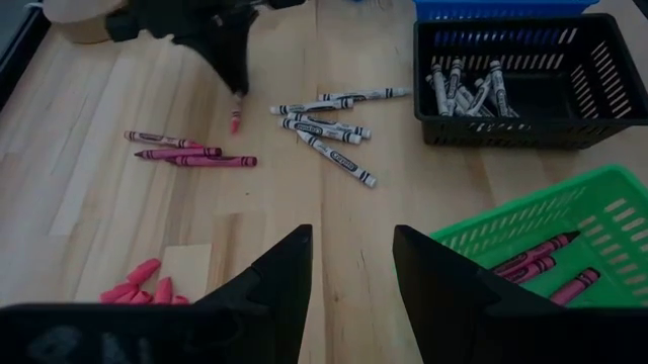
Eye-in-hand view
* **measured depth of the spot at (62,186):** 12.6 in
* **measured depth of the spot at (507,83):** 12.0 in
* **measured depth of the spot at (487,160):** 10.8 in
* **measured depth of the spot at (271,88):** 13.7 in
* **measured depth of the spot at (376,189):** 10.8 in
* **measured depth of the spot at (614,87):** 9.7 in
